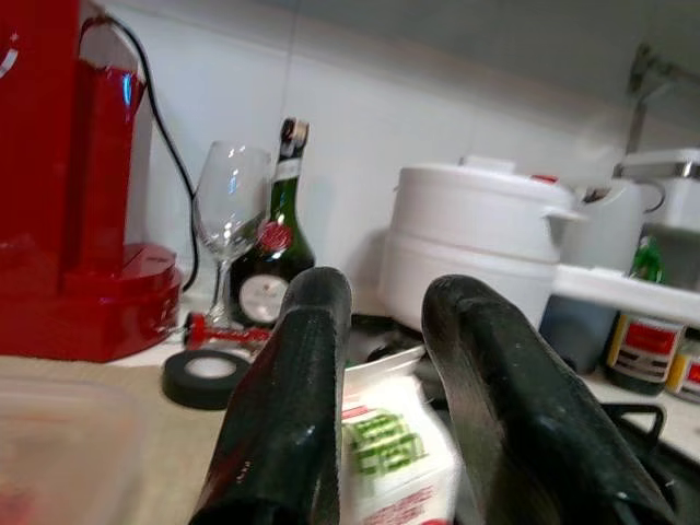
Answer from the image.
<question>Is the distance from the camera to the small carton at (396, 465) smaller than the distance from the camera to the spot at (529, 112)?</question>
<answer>Yes</answer>
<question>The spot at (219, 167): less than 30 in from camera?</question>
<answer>Yes</answer>
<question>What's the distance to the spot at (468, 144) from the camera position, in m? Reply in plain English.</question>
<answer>The depth of the spot at (468, 144) is 0.695 m.</answer>
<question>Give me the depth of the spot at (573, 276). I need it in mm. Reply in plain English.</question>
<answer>The spot at (573, 276) is at a depth of 460 mm.</answer>
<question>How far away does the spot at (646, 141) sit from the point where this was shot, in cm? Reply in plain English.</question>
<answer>Along the camera's viewing axis, the spot at (646, 141) is 79.6 cm out.</answer>
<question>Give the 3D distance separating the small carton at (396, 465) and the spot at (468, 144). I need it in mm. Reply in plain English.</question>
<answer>Between the small carton at (396, 465) and the spot at (468, 144), the distance is 624 mm.</answer>
